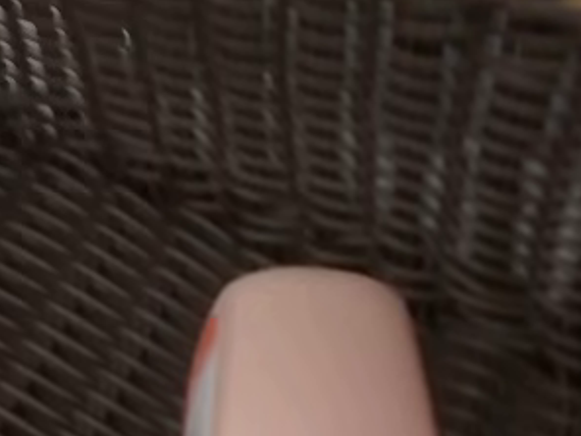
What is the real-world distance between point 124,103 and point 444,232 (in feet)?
0.289

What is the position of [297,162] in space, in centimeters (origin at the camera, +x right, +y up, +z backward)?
(0.2, 1.3, -28.5)

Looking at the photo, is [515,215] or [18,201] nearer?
[515,215]

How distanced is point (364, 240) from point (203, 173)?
0.046 m

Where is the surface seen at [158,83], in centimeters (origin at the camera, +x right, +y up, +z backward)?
(-3.2, 3.3, -29.1)

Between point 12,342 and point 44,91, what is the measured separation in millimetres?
67

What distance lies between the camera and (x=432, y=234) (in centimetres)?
27.8

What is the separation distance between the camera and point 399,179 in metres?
0.272

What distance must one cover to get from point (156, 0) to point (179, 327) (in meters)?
0.081

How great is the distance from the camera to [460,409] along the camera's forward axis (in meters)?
0.281

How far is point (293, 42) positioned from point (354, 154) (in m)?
0.032

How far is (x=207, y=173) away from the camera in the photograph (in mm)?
304

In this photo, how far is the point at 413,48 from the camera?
0.241 m

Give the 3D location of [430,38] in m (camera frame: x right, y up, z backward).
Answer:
(0.028, 0.035, -0.237)

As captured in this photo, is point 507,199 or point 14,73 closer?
point 507,199

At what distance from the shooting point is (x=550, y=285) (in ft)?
0.891

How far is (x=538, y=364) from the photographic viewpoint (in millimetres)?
284

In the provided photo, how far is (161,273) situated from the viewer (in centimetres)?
30.5

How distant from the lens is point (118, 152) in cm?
31.6

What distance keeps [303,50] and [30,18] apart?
7.9cm

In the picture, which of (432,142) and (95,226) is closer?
(432,142)
